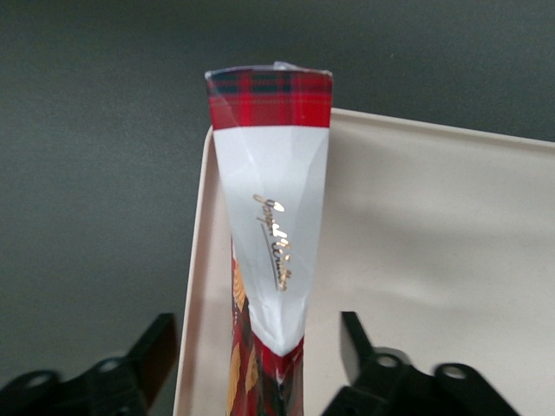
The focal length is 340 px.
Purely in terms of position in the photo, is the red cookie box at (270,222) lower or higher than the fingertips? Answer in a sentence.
In the photo, the red cookie box at (270,222) appears higher than the fingertips.
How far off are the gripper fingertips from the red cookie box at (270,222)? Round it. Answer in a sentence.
Measured at the fingertips, my distance to the red cookie box at (270,222) is 8 cm.
